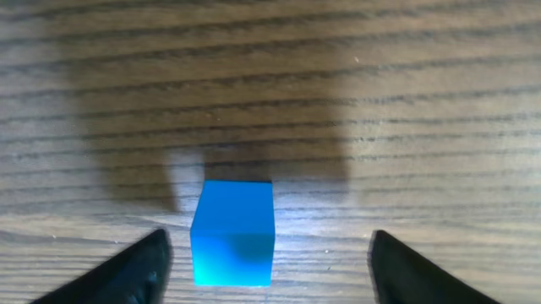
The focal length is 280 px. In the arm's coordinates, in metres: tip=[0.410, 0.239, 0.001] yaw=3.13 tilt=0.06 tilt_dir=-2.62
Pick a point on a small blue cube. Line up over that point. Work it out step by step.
Small blue cube: at (232, 231)
Going straight down, the gripper lands at: (270, 239)
Gap right in the picture ~ -0.012 m
Gap up in the picture ~ 0.013 m
Picture right, in the arm's axes = (cos(yaw), sin(yaw)) = (cos(3.13), sin(3.13)) = (-1.000, 0.012)
Picture up, in the arm's axes = (-sin(yaw), cos(yaw)) = (-0.012, -1.000)
Move = gap right * picture right + gap up * picture up = -0.012 * (-1.000, 0.012) + 0.013 * (-0.012, -1.000) = (0.012, -0.013) m
Goal = tip + move = (0.410, 0.239) + (0.012, -0.013) = (0.422, 0.226) m
Length of the move = sqrt(0.012**2 + (-0.013)**2) = 0.018 m
Lined up already (within 0.02 m)? 0.018 < 0.02, so yes
